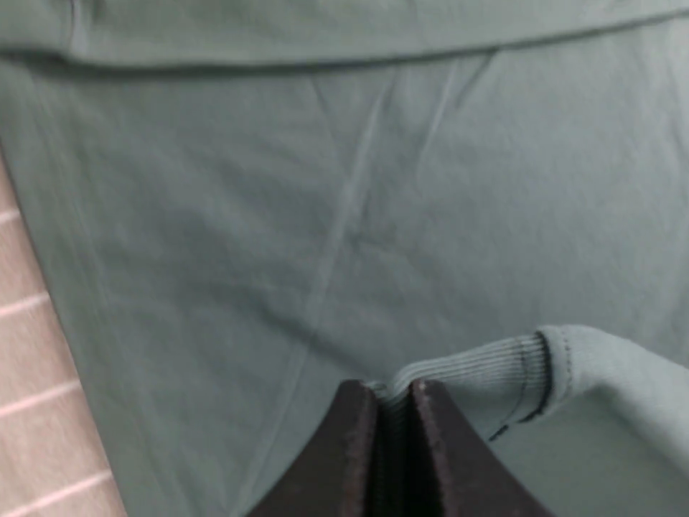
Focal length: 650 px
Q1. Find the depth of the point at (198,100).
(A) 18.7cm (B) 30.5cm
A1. (B)

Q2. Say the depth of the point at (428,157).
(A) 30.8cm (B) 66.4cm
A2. (A)

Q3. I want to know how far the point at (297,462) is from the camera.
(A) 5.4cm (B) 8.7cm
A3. (B)

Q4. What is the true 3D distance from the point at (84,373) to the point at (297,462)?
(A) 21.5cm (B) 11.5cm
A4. (A)

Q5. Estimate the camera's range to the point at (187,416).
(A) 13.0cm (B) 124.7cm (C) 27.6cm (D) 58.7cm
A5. (C)

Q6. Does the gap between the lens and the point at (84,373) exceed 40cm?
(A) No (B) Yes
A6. (A)

